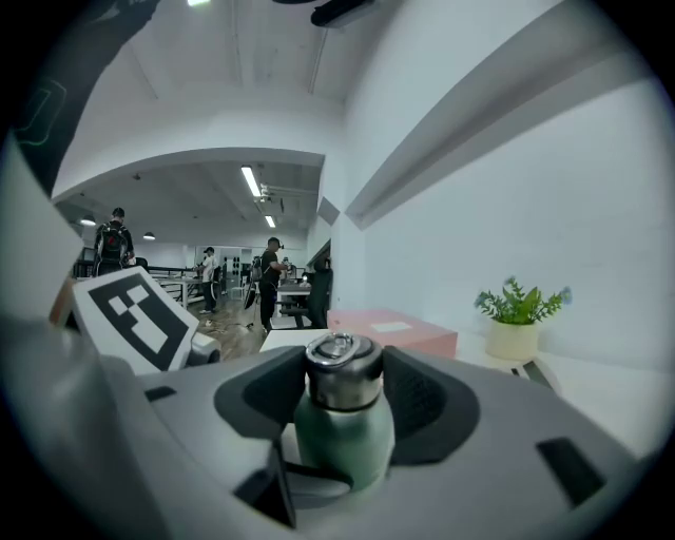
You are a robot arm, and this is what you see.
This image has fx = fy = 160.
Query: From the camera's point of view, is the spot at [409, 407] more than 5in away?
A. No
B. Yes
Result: A.
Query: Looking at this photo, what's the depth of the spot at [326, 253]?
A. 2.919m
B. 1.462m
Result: A.
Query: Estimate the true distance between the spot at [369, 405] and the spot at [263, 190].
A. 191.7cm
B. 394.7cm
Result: B.
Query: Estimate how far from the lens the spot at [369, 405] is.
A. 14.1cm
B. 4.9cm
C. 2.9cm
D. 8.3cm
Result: D.
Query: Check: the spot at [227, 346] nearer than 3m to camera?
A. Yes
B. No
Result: A.
